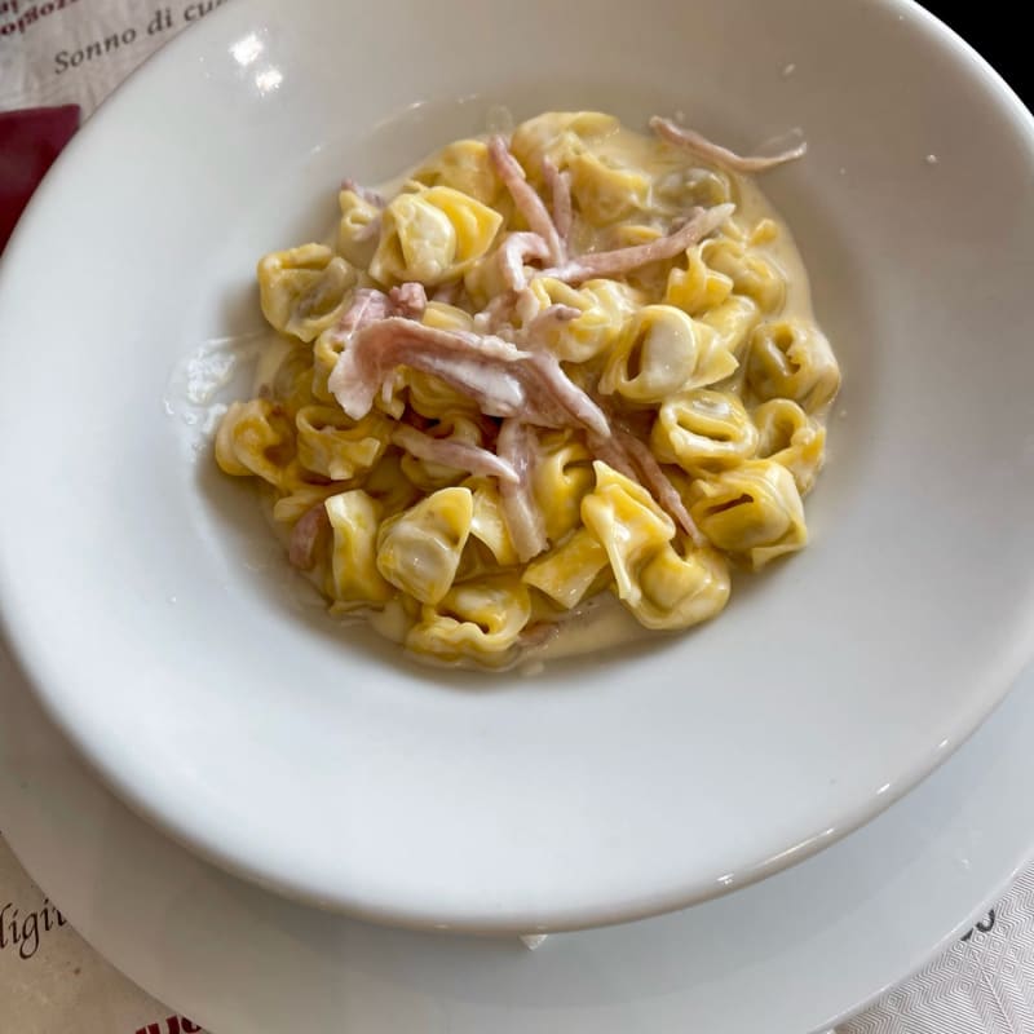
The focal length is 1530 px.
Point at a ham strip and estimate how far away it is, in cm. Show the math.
Position in the image: (465, 374)
Endpoints: (341, 353), (600, 410)
Size in pixels = √((600 - 341)² + (410 - 353)²) = 265 px
Physical size ≈ 6.8 cm
Distance from the camera = focal length · physical size / size in pixels = 1530 · 6.8 / 265 = 39.3 cm
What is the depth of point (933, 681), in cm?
34.0
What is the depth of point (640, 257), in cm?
42.3
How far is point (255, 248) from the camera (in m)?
0.435
